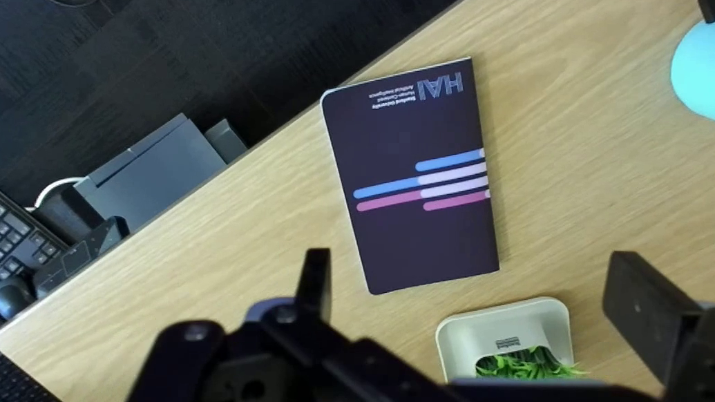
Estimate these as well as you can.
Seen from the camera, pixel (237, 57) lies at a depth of 1233 mm.
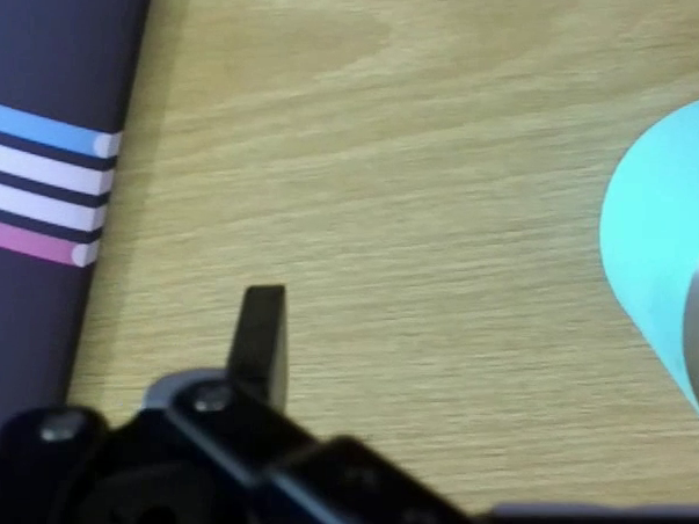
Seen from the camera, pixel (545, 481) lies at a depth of 341 mm.
